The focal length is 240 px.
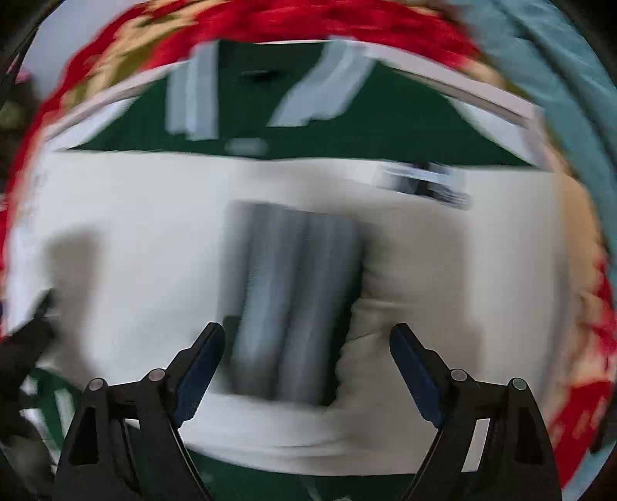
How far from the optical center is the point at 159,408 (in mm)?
50

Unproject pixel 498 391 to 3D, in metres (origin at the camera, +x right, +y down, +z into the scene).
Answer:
(0.065, 0.045, 0.055)

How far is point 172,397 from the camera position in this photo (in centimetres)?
5.9

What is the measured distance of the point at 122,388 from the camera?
0.183 feet

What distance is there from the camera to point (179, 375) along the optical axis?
7.0 centimetres

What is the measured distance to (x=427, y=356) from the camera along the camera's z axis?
3.21 inches

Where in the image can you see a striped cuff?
[292, 301]

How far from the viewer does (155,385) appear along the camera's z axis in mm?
61

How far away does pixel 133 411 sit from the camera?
51 mm

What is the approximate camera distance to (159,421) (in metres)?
0.045

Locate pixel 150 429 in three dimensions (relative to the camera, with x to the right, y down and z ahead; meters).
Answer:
(-0.042, 0.044, 0.041)

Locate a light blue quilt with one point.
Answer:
[570, 77]
